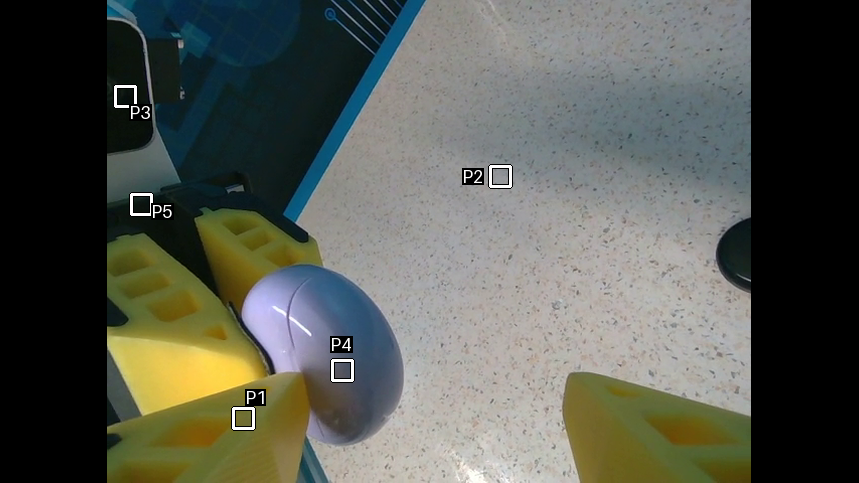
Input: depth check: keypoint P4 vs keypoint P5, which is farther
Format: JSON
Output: {"result": "keypoint P5"}
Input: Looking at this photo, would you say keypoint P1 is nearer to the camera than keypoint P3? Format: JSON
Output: {"result": true}
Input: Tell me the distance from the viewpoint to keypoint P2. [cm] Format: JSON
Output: {"result_cm": 39.9}
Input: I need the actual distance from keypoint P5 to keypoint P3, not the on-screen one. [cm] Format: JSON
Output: {"result_cm": 3.7}
